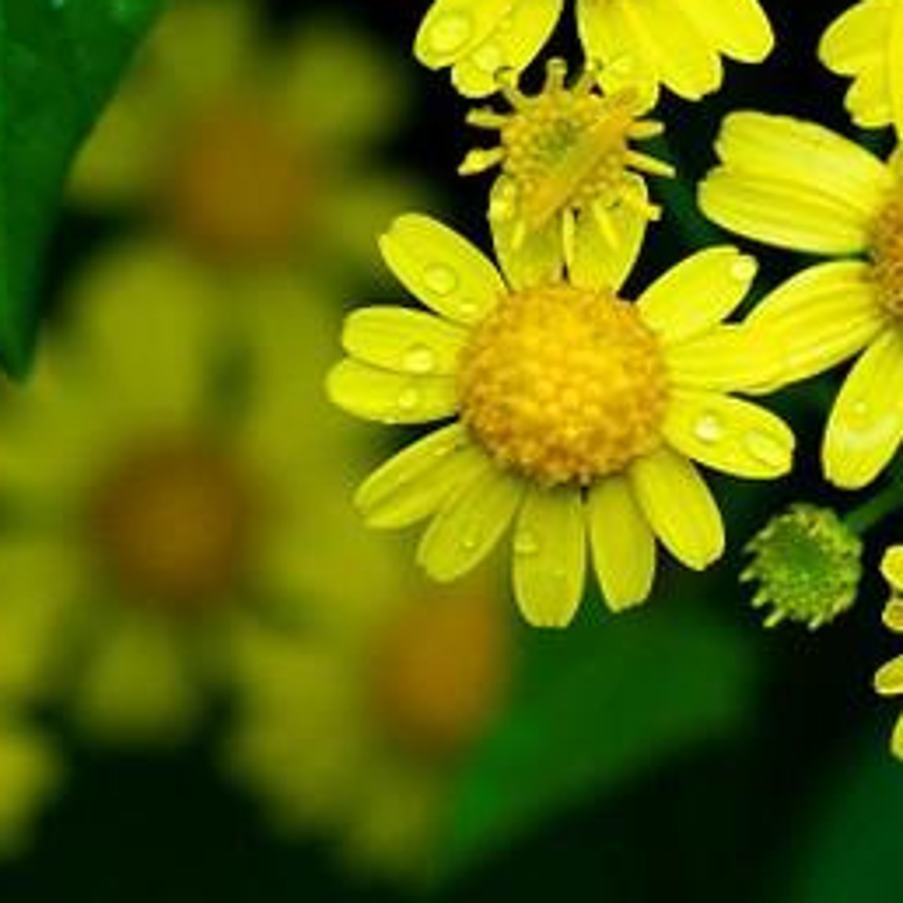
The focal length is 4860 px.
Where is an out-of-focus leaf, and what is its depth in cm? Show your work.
Position in the image: (600, 719)
Endpoints: (442, 855), (733, 628)
Span in pixels = √((733 - 442)² + (855 - 628)²) = 369 px
True span ≈ 1.5 cm
Distance from the camera = focal length × true span / span in pixels = 4860 × 1.5 / 369 = 19.8 cm
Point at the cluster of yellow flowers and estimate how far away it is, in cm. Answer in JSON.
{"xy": [876, 218], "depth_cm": 16.9}
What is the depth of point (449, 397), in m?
0.16
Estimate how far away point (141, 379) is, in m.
0.25
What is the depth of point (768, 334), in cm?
16.6
